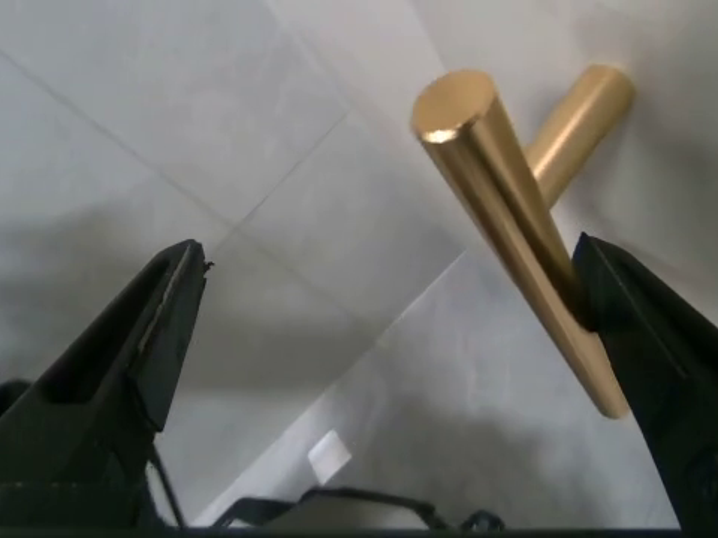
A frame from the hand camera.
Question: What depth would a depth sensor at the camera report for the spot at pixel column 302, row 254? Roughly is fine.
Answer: 729 mm.

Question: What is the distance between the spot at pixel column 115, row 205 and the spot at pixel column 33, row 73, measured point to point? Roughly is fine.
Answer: 156 mm.

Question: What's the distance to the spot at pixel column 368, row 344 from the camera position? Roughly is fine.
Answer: 930 mm.

